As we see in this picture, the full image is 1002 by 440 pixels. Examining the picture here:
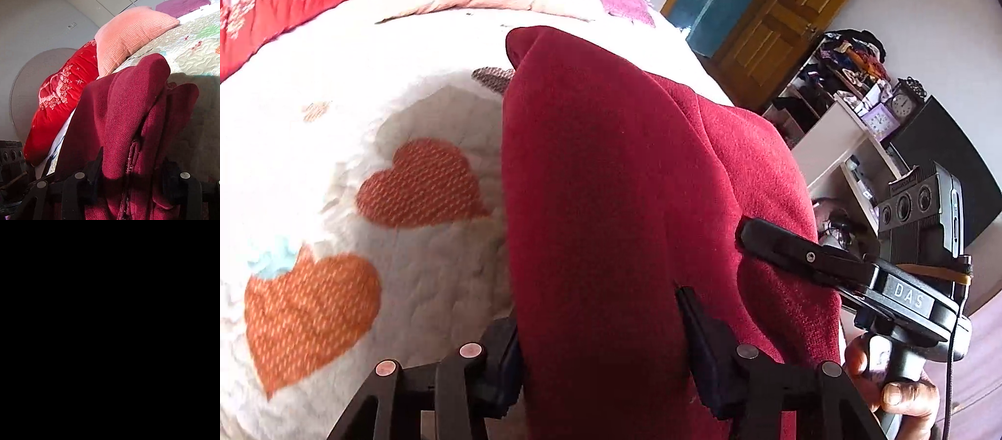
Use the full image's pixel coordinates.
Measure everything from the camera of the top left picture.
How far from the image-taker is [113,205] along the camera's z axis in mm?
77

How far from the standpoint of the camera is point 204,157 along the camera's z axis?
0.119 metres

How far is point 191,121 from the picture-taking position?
162 mm

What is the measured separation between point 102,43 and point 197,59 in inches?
16.98

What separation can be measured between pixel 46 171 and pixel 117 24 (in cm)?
74.2

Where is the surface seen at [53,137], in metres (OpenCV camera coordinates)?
(-0.326, 0.151, 0.701)

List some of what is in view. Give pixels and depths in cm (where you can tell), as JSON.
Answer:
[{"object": "purple cloth", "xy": [184, 3]}, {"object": "red embroidered pillow", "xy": [59, 97], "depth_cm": 67.4}, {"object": "peach pillow", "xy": [133, 35], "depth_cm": 45.2}]

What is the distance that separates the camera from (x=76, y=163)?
0.150 metres

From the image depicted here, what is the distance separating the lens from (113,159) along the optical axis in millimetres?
82

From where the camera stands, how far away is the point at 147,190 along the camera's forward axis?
7.5 cm

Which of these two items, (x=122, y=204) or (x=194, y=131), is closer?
(x=122, y=204)

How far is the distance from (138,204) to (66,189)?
0.159 ft

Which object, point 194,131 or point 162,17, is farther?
point 162,17

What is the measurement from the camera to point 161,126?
85 mm

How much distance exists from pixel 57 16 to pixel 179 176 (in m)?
2.471

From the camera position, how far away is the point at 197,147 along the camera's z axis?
133mm

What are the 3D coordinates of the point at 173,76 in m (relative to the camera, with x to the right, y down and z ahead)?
(0.131, -0.071, 0.249)

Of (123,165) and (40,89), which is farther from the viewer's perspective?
(40,89)
